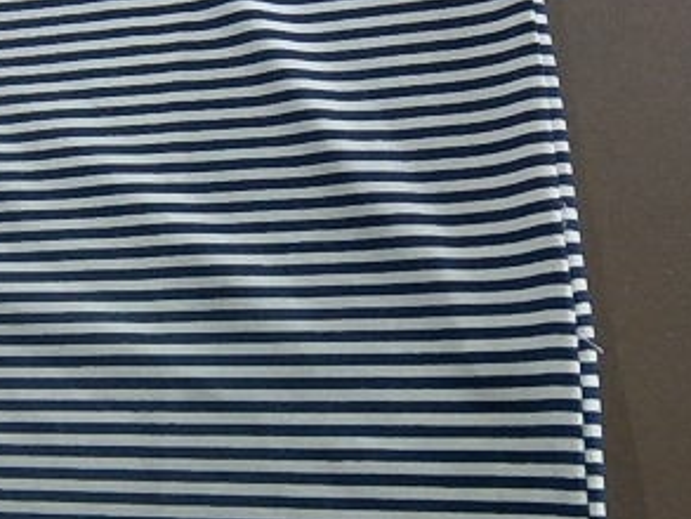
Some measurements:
Prompt: How far into the scene is the point at (463, 322), counting from the camera?
Response: 11.2 inches.

Prompt: Next, the distance between the point at (456, 305) and the point at (265, 227).
Response: 2.4 inches.

Prompt: Does the gap between the lens and the point at (456, 305) exceed 5 inches?
Response: Yep.

Prompt: Distance of the point at (55, 458) from the lens?
Response: 12.3 inches.

Prompt: How far does the point at (265, 227) lie from the point of view of this shot?
Response: 12.2 inches.

Prompt: please estimate depth for the point at (538, 145)
Response: 11.3 inches.

